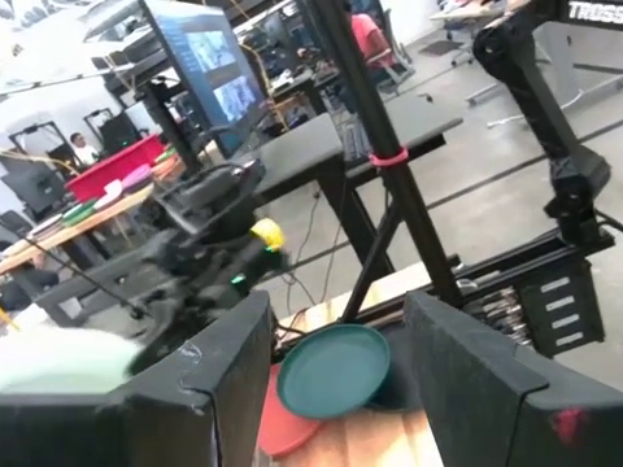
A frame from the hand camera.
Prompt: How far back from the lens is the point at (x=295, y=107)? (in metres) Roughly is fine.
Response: About 3.7m.

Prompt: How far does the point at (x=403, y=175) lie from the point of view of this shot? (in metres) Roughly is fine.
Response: About 0.6m.

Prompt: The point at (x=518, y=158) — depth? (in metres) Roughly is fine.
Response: About 2.8m.

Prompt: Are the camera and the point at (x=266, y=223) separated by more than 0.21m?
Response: Yep.

